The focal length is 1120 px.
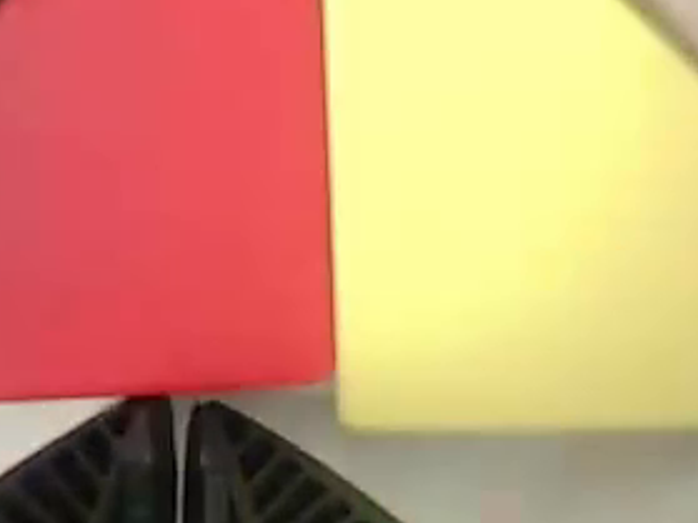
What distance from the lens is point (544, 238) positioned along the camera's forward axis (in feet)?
0.386

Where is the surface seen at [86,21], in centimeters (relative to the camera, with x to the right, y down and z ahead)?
(-2.6, -2.4, 11.0)

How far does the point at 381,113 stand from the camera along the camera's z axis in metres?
0.114

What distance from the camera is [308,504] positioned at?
4.28 inches

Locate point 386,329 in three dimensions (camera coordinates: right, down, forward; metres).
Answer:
(0.004, 0.007, 0.119)

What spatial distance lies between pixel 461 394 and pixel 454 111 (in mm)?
30

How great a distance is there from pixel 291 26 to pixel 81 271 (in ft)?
0.108

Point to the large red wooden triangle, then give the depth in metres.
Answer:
[103, 176], 0.113 metres

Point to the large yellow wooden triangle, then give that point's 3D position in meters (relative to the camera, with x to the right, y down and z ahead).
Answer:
[566, 176], at (0.022, -0.009, 0.117)

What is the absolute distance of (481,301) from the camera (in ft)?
0.389

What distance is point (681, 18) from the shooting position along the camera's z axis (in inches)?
4.52

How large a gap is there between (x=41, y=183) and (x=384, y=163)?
3.5cm

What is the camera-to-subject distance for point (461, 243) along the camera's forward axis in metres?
0.117

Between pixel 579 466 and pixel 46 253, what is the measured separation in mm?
64

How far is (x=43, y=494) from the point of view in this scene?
0.106 metres

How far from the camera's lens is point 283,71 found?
113 millimetres
